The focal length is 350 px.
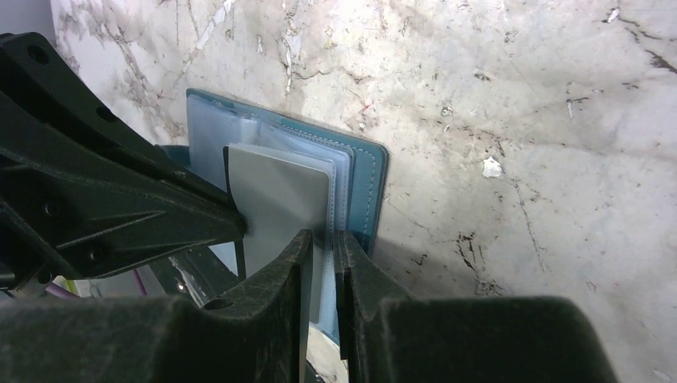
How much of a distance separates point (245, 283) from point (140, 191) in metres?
0.087

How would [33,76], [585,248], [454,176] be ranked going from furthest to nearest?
[33,76], [454,176], [585,248]

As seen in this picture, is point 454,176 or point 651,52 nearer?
point 651,52

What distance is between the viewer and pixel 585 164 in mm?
88

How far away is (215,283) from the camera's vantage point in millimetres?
273

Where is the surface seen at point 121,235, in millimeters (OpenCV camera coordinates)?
(-100, 19, 157)

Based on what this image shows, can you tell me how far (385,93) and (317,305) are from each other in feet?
0.352

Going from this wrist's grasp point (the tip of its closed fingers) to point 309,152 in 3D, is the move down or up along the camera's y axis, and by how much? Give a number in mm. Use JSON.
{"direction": "up", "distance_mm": 36}

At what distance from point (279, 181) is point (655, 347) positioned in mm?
135

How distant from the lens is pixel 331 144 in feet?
0.468

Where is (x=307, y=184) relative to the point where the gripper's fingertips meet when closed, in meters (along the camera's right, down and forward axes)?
(-0.008, -0.022, 0.001)

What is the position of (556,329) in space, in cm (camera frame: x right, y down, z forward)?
(2.0, 1.3, 3.2)

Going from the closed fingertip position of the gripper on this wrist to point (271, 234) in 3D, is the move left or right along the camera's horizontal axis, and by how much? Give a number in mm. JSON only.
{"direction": "left", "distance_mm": 27}

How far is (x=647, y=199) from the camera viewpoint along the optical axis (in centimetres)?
8.1

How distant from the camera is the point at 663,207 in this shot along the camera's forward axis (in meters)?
0.079

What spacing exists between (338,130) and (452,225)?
6.0 centimetres

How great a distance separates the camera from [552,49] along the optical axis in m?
0.088

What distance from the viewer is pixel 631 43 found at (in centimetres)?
7.7

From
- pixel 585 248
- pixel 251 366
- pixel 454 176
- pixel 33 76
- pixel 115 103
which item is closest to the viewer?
pixel 251 366

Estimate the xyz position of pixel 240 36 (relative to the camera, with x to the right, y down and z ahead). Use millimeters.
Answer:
(-53, -83, 180)

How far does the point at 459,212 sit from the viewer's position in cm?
11.5

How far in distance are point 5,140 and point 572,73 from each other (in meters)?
0.179

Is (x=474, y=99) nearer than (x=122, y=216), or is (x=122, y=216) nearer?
(x=474, y=99)

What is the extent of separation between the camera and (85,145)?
0.490 feet

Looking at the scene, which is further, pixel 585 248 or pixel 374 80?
pixel 374 80

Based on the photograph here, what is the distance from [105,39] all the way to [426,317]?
419 millimetres

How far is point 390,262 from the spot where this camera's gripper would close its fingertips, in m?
0.030
